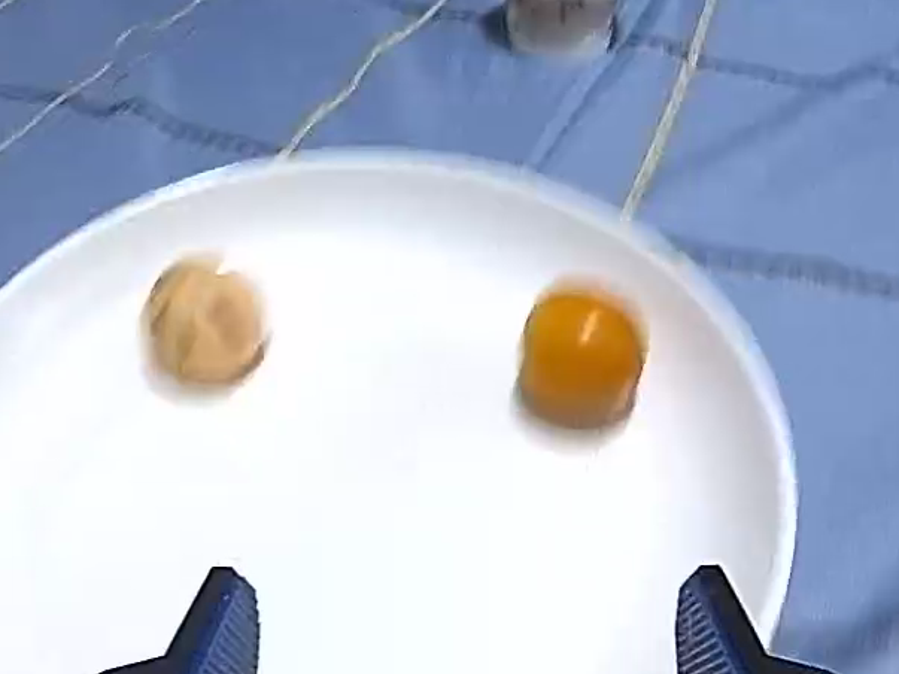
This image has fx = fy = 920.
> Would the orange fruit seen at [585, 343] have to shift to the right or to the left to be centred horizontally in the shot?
left
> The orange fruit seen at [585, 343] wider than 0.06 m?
no
